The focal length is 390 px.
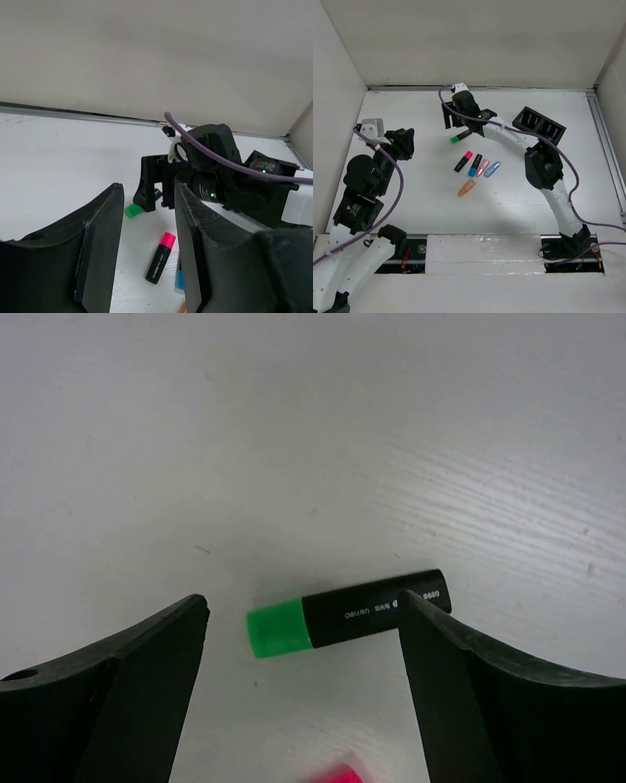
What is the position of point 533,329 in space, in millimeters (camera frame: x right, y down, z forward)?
(110, -111, 192)

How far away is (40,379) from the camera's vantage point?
0.229 metres

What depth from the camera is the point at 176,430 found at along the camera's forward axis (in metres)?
0.218

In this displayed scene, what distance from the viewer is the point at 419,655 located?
0.117 metres

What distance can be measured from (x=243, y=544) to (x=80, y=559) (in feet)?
0.333

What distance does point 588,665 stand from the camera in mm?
192

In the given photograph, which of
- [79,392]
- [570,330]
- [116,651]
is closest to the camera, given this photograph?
[116,651]

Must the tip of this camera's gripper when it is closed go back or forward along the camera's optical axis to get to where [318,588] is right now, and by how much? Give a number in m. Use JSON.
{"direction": "forward", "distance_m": 0.060}

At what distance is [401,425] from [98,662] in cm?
17.5

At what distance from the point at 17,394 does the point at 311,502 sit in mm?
192

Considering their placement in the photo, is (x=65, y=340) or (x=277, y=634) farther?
(x=65, y=340)

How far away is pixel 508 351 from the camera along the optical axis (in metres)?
0.194

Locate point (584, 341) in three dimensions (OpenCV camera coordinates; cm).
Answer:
(13.3, -10.3, 18.9)

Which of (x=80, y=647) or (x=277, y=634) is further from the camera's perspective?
(x=80, y=647)

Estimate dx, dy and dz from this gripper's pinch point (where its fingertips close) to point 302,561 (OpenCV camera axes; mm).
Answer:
(-1, -13, 61)

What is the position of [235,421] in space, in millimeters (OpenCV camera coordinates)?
(-44, -72, 214)

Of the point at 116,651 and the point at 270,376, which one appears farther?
the point at 270,376

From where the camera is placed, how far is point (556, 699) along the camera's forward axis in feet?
0.165

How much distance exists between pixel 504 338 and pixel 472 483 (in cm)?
7.5

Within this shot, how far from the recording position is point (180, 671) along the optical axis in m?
0.118

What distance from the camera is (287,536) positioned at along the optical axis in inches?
8.31

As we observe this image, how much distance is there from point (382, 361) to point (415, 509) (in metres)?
0.080

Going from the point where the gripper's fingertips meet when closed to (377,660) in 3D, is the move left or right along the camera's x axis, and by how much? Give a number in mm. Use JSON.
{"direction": "right", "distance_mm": 38}

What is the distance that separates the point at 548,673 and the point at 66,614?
0.823ft

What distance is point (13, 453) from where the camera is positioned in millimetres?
233

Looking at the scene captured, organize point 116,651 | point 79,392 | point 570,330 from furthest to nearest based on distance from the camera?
point 79,392, point 570,330, point 116,651

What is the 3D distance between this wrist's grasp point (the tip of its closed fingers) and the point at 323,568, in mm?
61
